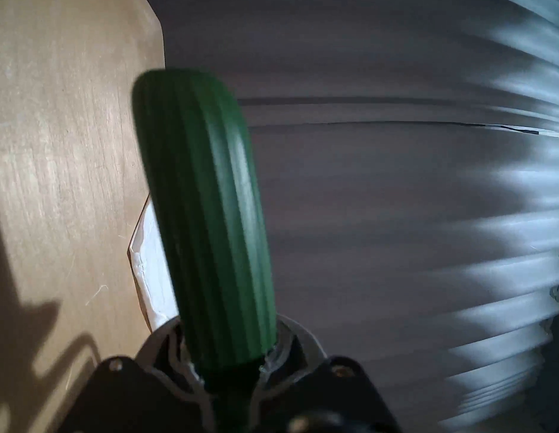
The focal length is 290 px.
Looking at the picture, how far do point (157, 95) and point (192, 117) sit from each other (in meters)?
0.010

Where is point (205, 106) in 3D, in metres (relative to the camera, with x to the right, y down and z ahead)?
(-0.017, -0.026, 0.066)

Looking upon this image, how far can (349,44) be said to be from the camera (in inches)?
36.87

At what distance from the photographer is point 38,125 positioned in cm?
10.4

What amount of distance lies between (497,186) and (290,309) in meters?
1.033

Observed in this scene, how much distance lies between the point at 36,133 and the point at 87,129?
52 millimetres

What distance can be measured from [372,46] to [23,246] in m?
1.115

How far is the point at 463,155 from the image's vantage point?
1.144m

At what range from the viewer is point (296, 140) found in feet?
3.270

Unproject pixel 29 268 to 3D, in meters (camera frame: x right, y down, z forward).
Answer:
(-0.097, 0.020, 0.094)

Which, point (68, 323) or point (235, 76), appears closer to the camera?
point (68, 323)

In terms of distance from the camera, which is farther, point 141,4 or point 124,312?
point 141,4

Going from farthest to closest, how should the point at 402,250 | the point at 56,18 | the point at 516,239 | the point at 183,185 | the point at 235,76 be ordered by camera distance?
the point at 516,239 → the point at 402,250 → the point at 235,76 → the point at 56,18 → the point at 183,185

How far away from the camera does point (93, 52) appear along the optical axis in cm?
15.9

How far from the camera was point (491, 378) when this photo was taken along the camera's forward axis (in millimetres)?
1581

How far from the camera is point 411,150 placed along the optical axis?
42.94 inches

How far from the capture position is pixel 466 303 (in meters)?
1.369

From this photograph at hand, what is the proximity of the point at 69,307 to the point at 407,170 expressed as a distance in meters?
1.167

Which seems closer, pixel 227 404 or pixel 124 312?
pixel 227 404

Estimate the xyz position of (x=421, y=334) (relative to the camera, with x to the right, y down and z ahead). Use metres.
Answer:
(0.680, 0.550, 1.347)

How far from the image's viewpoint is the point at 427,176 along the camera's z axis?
3.725ft

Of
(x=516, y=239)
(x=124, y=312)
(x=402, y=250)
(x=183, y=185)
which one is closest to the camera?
(x=183, y=185)

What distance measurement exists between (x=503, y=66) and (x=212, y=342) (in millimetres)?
1505
